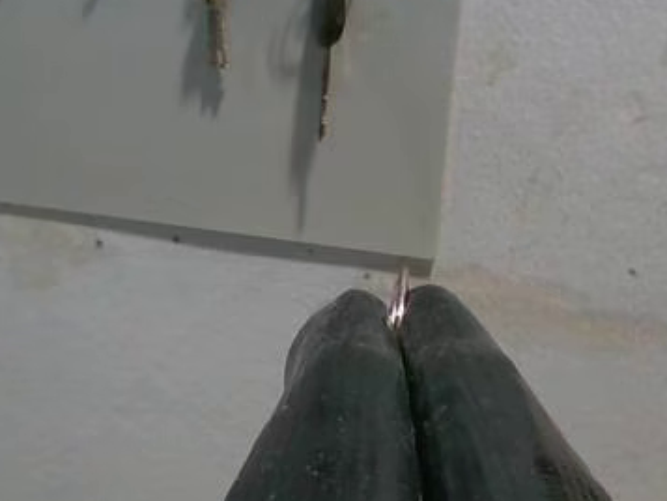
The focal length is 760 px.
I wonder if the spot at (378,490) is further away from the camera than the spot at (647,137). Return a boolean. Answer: False
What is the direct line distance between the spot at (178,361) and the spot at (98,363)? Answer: About 5.9 cm.
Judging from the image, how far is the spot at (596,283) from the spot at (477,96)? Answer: About 11.3 cm.
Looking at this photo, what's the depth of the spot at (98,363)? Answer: About 47.8 cm.
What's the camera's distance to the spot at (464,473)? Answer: About 6.3 cm.
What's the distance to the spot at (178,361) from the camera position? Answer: About 46.0 cm.
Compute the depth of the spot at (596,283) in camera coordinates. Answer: About 38.4 cm.
